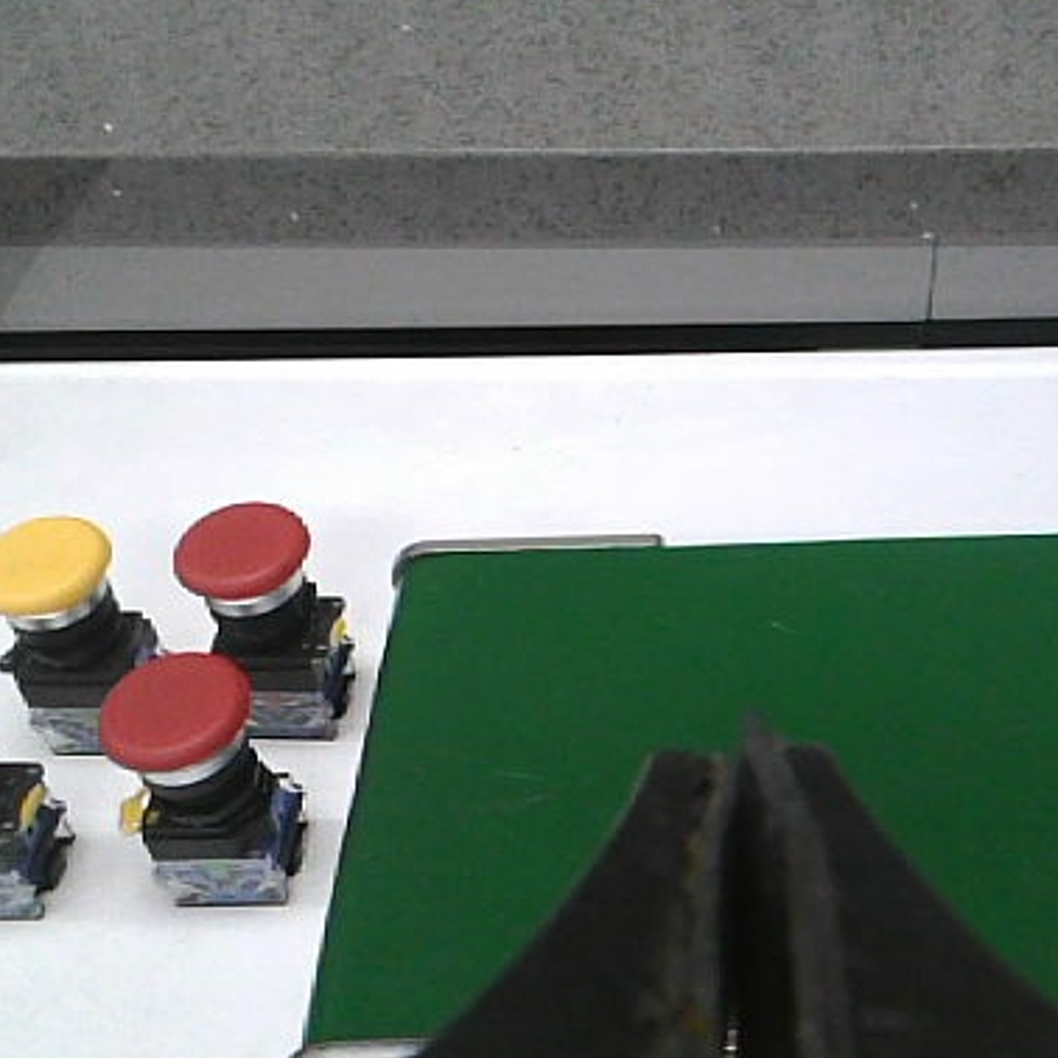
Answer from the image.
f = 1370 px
How much jaw opening does the red button seen at x=177, y=709 require?
=> 3.7 cm
Along the viewing direction, how far away is the red button seen at x=177, y=709?
=> 35.6 cm
